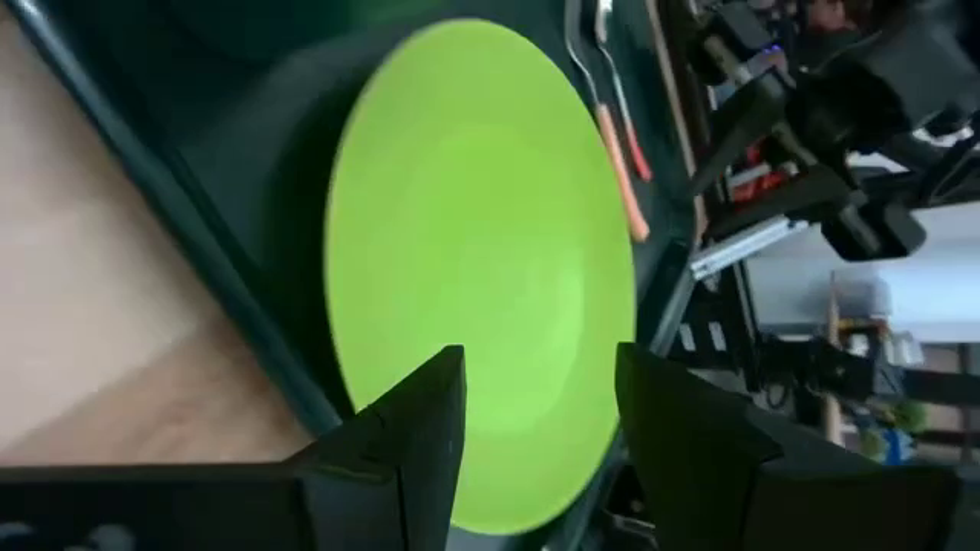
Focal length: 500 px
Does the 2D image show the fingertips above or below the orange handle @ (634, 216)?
Below.

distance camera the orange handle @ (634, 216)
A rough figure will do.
Around 40 cm.

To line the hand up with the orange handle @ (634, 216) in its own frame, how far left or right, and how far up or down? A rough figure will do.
Right: 10 cm; down: 3 cm.

